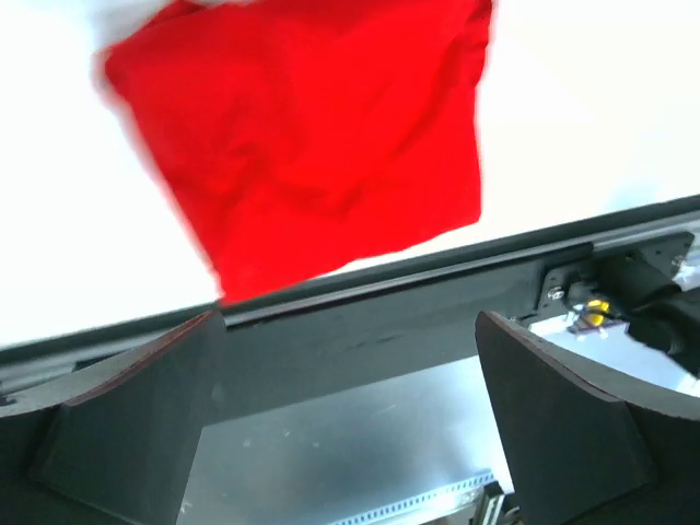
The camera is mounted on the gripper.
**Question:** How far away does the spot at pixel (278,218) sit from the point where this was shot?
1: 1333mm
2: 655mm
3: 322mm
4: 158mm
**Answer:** 3

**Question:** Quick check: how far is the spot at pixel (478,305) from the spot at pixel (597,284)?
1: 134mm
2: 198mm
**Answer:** 1

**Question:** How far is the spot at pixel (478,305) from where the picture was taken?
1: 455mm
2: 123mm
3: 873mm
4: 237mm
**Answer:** 1

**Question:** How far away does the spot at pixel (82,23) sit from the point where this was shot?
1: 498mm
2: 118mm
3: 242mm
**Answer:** 3

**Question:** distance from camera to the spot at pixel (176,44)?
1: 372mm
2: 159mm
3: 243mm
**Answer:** 3

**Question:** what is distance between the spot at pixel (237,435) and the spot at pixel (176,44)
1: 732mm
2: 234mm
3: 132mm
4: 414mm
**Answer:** 4

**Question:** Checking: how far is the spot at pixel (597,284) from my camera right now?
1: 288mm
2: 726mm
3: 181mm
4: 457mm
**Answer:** 4

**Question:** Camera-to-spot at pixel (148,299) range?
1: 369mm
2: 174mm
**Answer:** 1

